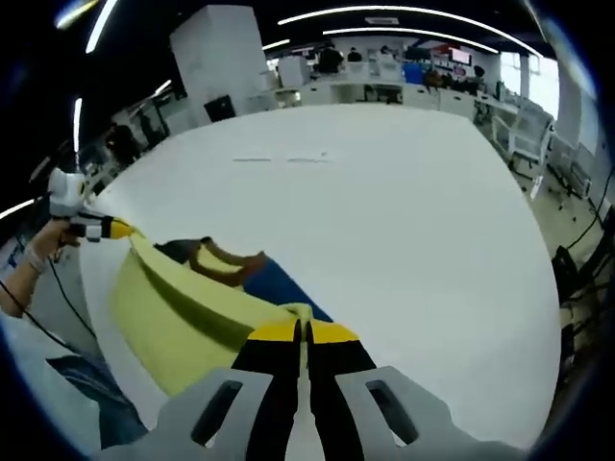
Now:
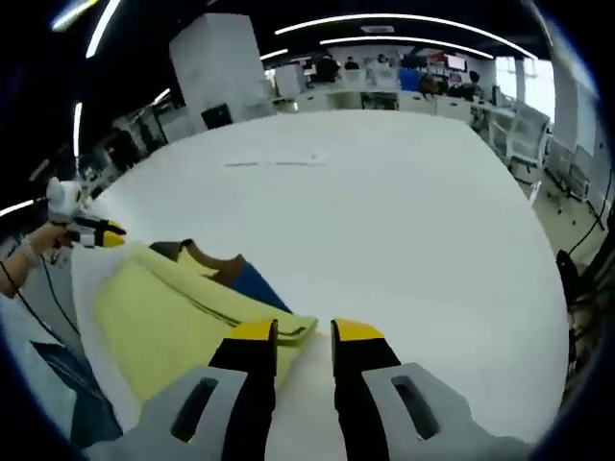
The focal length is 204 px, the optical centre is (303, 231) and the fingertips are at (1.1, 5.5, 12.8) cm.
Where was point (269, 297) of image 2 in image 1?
[295, 293]
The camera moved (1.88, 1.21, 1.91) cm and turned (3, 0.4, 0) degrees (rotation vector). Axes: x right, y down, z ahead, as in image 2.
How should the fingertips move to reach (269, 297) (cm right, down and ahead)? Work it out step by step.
Match in image 1: (295, 293)
Lens distortion: too large to triangulate
Estimated depth ≈ 18.8 cm
Right of the camera ≈ -3.3 cm
Down from the camera ≈ 6.4 cm
Offset = (right, down, depth) − fingertips = (-3.3, 6.4, 18.8) − (1.1, 5.5, 12.8) = (-4.4, 0.9, 6.0) cm
Would the fingertips close on that exact spot? no
